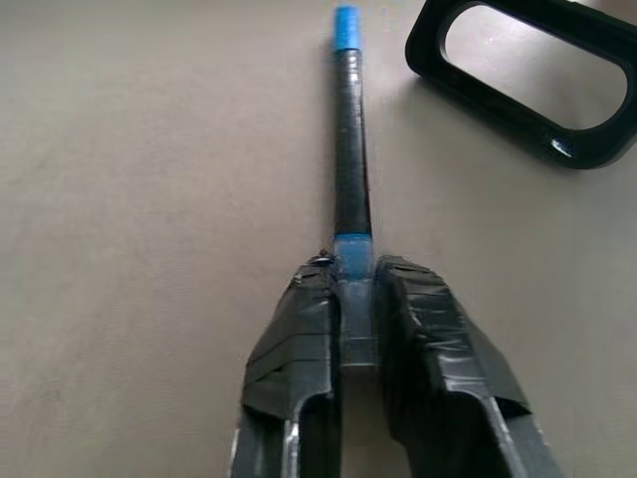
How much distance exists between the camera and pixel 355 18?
157mm

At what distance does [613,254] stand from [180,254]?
117mm

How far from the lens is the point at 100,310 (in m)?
0.104

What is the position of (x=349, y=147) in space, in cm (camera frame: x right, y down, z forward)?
(1.1, -2.8, 12.2)

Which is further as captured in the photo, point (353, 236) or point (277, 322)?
point (353, 236)

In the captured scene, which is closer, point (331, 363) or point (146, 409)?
point (331, 363)

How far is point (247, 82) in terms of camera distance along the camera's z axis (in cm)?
15.3

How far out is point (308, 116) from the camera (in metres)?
0.139

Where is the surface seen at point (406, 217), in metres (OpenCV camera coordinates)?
(0.027, -0.006, 0.113)

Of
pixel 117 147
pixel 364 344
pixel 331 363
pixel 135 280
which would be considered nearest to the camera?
pixel 331 363

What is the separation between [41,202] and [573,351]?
0.159 meters

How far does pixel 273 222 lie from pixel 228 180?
0.023 meters

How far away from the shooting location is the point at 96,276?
111 millimetres

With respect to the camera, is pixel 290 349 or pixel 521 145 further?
pixel 521 145

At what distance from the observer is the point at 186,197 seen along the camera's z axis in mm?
124

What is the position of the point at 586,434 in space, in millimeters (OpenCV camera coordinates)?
(55, 40, 79)

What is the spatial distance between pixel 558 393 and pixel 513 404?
0.037 meters

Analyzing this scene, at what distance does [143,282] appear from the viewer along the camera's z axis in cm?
10.8

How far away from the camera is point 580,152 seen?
11.5 centimetres

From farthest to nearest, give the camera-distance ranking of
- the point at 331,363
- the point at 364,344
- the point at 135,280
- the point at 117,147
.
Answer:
the point at 117,147
the point at 135,280
the point at 364,344
the point at 331,363

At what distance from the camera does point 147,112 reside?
0.149 m

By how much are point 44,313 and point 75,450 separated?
39mm
